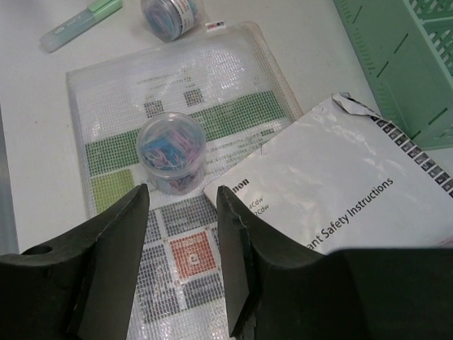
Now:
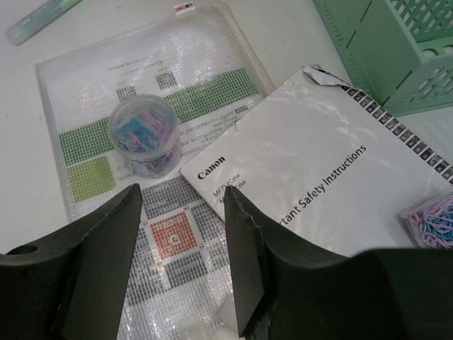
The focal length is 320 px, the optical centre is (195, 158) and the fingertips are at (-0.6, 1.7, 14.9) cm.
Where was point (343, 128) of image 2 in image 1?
[370, 159]
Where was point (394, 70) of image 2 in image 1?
[427, 105]
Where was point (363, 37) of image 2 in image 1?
[396, 68]
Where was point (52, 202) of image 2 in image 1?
[74, 211]
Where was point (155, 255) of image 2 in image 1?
[173, 274]
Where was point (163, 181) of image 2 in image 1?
[185, 199]
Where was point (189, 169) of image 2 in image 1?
[212, 189]
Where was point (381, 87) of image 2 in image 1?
[412, 120]
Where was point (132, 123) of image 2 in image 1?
[159, 140]
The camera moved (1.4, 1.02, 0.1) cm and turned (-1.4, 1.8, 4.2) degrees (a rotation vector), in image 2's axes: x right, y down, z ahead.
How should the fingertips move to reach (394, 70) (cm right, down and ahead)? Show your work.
In image 1: (427, 105)
Lens distortion: small, but the parallax is too slight for a reliable depth
Depth ≈ 27.2 cm
Right of the camera ≈ 17.1 cm
Down from the camera ≈ -7.6 cm
Offset = (right, down, depth) - fingertips = (17.1, -7.6, 27.2) - (-0.6, 1.7, 14.9) = (17.7, -9.3, 12.3) cm
Is that point where the fingertips would close? no
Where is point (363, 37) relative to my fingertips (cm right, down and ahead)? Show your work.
In image 1: (396, 68)
Lens distortion: small, but the parallax is too slight for a reliable depth
Depth ≈ 30.3 cm
Right of the camera ≈ 16.2 cm
Down from the camera ≈ -11.7 cm
Offset = (right, down, depth) - fingertips = (16.2, -11.7, 30.3) - (-0.6, 1.7, 14.9) = (16.8, -13.4, 15.4) cm
Is that point where the fingertips would close? no
